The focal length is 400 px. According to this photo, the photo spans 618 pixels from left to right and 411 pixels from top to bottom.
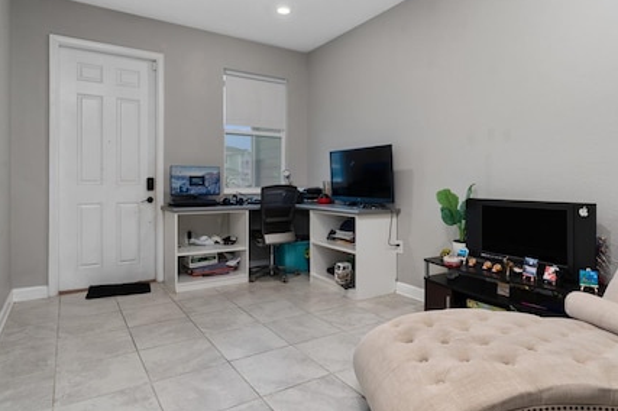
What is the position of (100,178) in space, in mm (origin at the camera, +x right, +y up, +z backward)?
(-2058, 274, -3859)

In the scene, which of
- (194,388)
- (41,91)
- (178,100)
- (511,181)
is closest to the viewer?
(194,388)

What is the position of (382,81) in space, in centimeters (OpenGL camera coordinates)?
(74, 126, -396)

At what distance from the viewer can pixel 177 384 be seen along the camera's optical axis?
219 centimetres

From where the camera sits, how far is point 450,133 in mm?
3301

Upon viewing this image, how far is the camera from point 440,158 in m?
3.40

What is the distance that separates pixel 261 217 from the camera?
13.9 ft

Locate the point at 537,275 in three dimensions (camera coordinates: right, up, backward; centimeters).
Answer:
(141, -42, -256)

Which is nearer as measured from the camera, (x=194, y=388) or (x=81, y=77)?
(x=194, y=388)

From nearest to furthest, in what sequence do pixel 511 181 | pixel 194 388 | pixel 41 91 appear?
pixel 194 388 → pixel 511 181 → pixel 41 91

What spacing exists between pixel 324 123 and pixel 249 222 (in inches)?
60.0

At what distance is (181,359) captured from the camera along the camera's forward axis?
2470 mm

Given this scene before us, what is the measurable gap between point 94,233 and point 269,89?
101 inches

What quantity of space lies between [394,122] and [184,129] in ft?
7.30

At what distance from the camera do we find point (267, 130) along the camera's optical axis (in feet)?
16.2

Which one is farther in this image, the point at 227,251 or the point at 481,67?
the point at 227,251

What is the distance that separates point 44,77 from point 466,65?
12.2ft

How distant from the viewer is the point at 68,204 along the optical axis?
3.73m

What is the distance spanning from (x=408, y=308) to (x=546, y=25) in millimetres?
2344

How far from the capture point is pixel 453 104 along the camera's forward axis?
3.26 m

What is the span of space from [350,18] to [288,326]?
3.08 metres

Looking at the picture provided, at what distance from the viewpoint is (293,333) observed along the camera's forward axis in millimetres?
2882

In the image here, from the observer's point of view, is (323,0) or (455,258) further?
(323,0)
